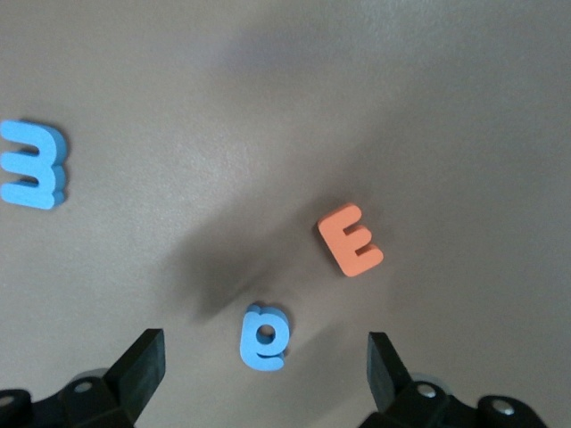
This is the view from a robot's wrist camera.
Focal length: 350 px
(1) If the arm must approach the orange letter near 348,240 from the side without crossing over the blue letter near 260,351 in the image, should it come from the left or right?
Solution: right
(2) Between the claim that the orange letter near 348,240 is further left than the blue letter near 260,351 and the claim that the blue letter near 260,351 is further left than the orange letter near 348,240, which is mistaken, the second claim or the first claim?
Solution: the first claim
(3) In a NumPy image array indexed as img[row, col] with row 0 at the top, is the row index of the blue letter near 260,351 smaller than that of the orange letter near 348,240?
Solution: no
